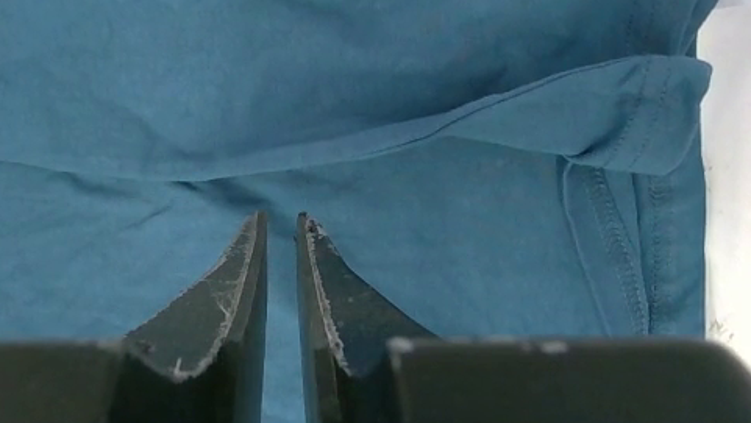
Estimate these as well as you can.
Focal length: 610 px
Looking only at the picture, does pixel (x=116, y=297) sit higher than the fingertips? no
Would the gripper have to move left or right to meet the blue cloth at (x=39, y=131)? left
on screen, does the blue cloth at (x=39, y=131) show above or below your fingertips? above
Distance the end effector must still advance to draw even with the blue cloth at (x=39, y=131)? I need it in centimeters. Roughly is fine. 12 centimeters
